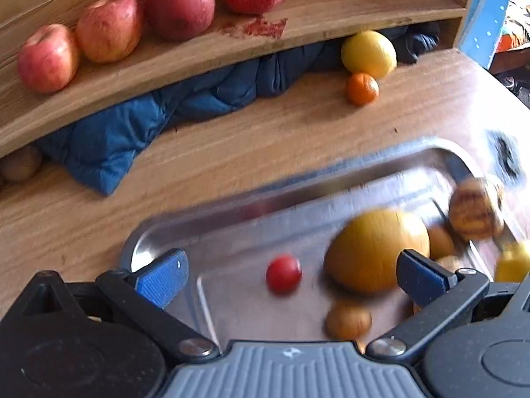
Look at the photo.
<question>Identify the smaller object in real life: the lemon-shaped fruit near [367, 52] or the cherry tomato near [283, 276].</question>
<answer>the cherry tomato</answer>
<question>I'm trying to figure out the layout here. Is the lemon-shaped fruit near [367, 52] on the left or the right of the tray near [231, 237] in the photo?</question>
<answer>right</answer>
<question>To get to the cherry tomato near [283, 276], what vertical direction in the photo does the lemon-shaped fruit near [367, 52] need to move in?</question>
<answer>down</answer>
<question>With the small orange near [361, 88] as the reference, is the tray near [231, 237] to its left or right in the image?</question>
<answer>left</answer>
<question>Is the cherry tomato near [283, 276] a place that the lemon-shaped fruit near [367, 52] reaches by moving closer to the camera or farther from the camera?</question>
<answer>closer</answer>
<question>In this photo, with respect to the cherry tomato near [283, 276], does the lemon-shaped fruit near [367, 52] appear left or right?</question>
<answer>right</answer>
